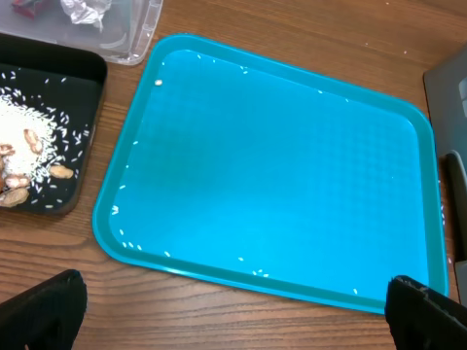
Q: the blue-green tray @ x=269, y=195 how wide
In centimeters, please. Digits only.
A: 41.0
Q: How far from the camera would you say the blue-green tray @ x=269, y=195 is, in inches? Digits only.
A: 14.9
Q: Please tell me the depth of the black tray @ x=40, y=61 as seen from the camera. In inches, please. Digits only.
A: 14.0
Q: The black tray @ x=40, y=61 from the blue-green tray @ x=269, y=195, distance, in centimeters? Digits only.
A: 30.5
